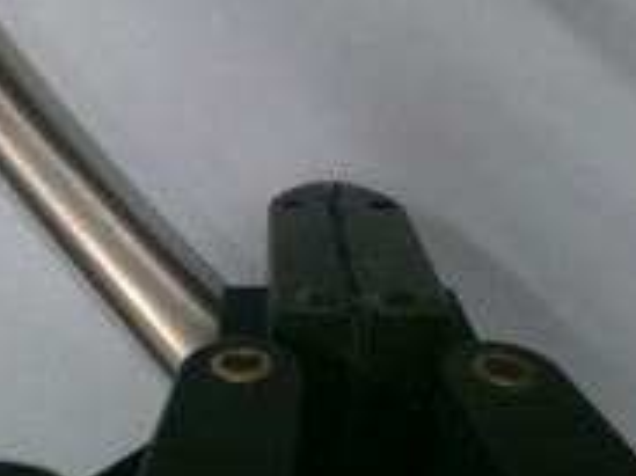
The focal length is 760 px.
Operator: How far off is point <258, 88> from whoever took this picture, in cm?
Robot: Depth: 11.2 cm.
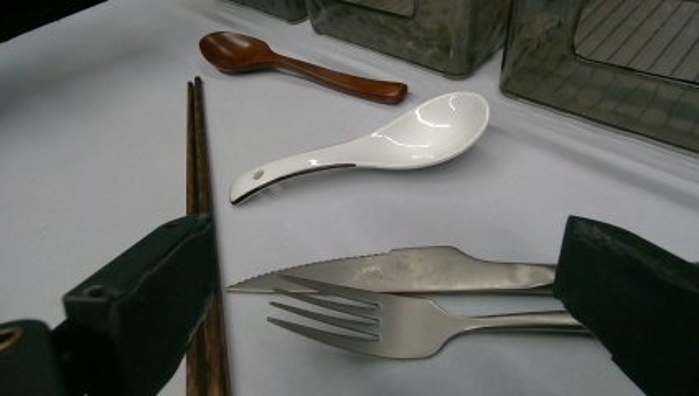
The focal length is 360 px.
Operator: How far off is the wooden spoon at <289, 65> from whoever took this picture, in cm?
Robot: Depth: 25.1 cm.
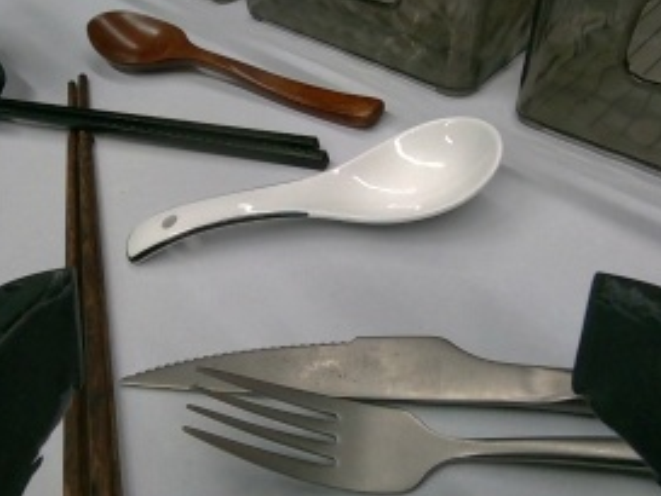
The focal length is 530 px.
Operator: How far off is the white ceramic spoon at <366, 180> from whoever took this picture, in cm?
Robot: Depth: 19.0 cm.
